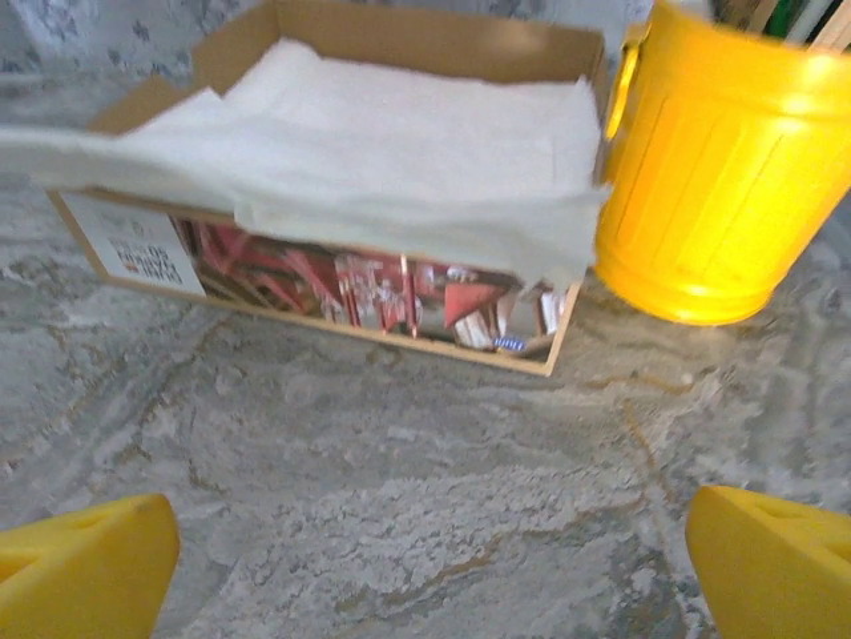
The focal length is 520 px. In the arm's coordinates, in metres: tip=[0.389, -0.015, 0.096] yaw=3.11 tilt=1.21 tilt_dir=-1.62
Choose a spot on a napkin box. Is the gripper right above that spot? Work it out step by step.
Napkin box: at (334, 173)
Spot straight below the gripper: (426, 630)
Gap right in the image ≈ -0.043 m
Gap up in the image ≈ 0.182 m
Image right, in the arm's axes = (cos(yaw), sin(yaw)) = (cos(3.11), sin(3.11)) = (-1.000, 0.032)
Image up, in the arm's axes = (-sin(yaw), cos(yaw)) = (-0.032, -1.000)
Move = gap right * image right + gap up * image up = -0.043 * (-1.000, 0.032) + 0.182 * (-0.032, -1.000) = (0.037, -0.183) m
New position = tip + move = (0.389, -0.015) + (0.037, -0.183) = (0.426, -0.198) m
Distance to move = sqrt(0.037^2 + (-0.183)^2) = 0.187 m
Lined up (within 0.02 m)? 0.187 >= 0.02, so no
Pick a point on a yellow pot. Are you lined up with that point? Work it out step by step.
Yellow pot: at (718, 173)
Spot straight below the gripper: (426, 630)
Gap right in the image ≈ 0.102 m
Gap up in the image ≈ 0.121 m
Image right, in the arm's axes = (cos(yaw), sin(yaw)) = (cos(3.11), sin(3.11)) = (-1.000, 0.032)
Image up, in the arm's axes = (-sin(yaw), cos(yaw)) = (-0.032, -1.000)
Move = gap right * image right + gap up * image up = 0.102 * (-1.000, 0.032) + 0.121 * (-0.032, -1.000) = (-0.106, -0.118) m
New position = tip + move = (0.389, -0.015) + (-0.106, -0.118) = (0.283, -0.133) m
Distance to move = sqrt((-0.106)^2 + (-0.118)^2) = 0.159 m
Lined up (within 0.02 m)? 0.159 >= 0.02, so no
